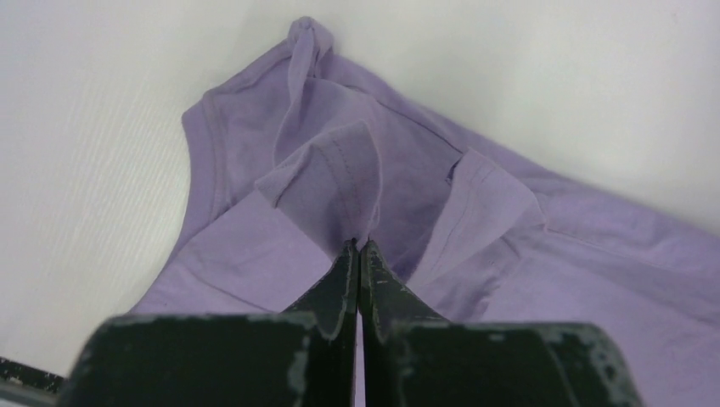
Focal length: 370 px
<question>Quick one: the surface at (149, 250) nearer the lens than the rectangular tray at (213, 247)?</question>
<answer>This image doesn't seem to have a rectangular tray in it.</answer>
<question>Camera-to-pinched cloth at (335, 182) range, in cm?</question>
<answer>17.1 cm</answer>
